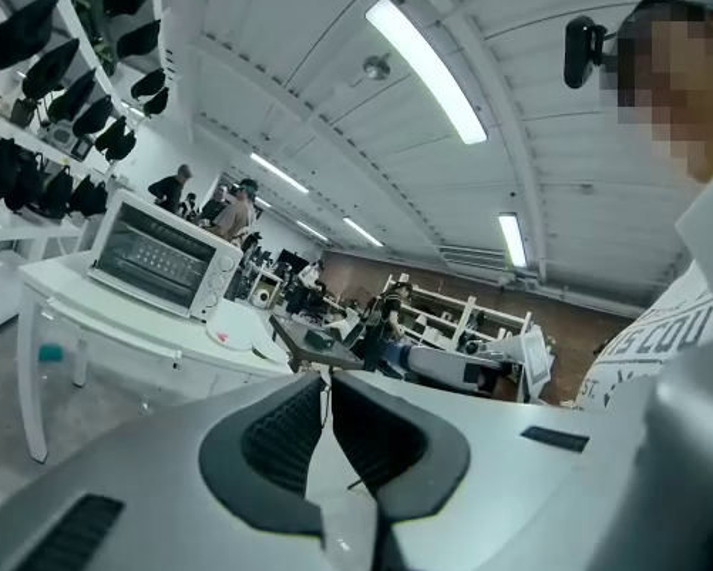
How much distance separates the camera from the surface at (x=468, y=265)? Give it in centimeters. About 383 centimeters.
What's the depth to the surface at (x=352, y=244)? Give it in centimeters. About 529 centimeters.
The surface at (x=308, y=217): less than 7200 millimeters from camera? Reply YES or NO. YES.
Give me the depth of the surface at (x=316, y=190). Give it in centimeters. About 427 centimeters.
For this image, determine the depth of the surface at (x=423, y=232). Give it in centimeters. About 373 centimeters.
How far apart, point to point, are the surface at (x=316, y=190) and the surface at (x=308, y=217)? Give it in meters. About 0.87 meters.
